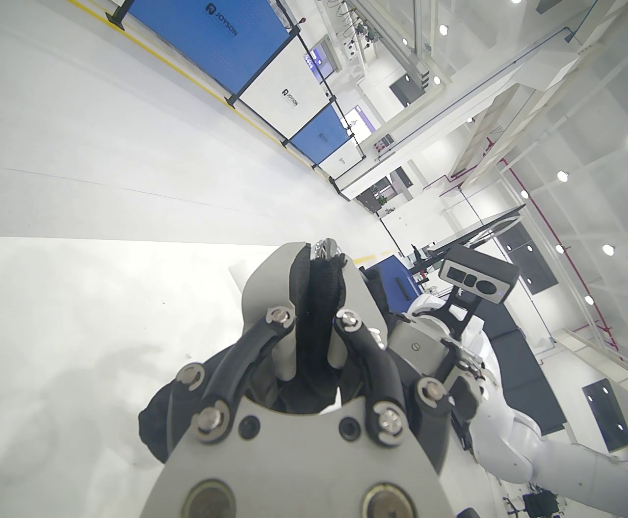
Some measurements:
What's the camera depth reading for pixel (178, 53)? Give it in meters.
2.29
How far is pixel (235, 132) from me, looking through this camera? Give it in meters.
2.63
Nearer to camera: pixel (494, 28), or pixel (135, 145)?
pixel (135, 145)
How far is pixel (145, 221) from me, looking through this camera? Give it in meters.
1.12
